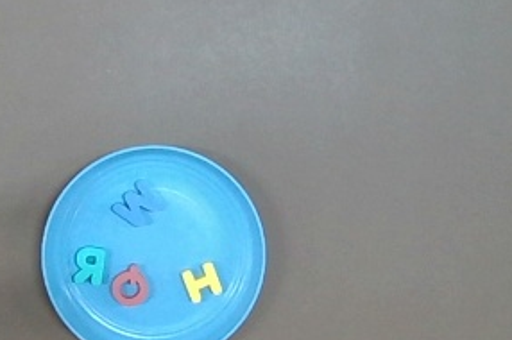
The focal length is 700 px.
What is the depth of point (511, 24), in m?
0.619
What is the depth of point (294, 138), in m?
0.625
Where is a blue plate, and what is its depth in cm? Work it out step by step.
Pixel: (154, 233)
Opposite edges: (42, 255), (265, 255)
Span in the image = 265 − 42 = 223 px
Physical span ≈ 19.7 cm
Depth = focal length × physical span / span in the image = 700 × 19.7 / 223 = 61.8 cm
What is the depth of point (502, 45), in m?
0.621
